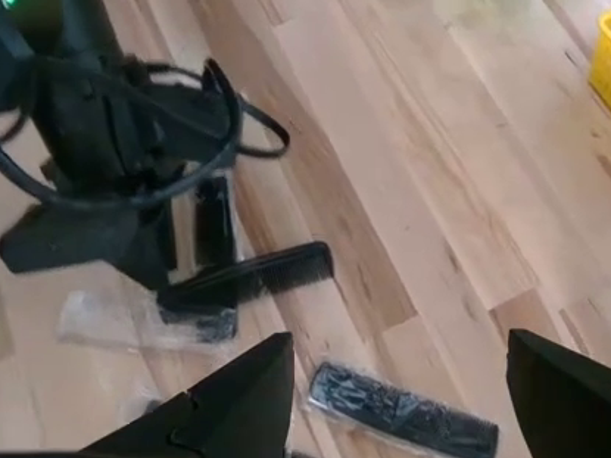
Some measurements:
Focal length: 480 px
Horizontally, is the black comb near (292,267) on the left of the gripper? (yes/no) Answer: yes
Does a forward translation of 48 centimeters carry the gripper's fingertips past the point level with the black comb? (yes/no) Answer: yes
